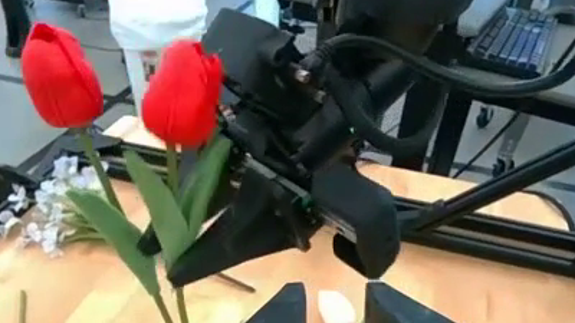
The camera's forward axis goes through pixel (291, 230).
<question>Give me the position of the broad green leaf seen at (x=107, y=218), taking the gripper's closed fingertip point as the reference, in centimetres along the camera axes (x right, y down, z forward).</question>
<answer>-11.3, -2.5, 15.1</answer>
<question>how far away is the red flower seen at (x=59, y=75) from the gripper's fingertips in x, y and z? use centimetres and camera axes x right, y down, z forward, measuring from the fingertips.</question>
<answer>-11.2, -8.7, 9.5</answer>
